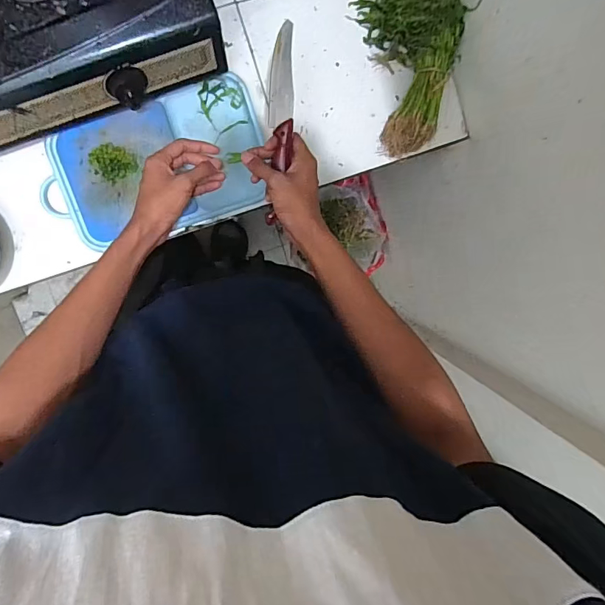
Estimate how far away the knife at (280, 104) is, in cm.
55.7
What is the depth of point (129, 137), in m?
0.642
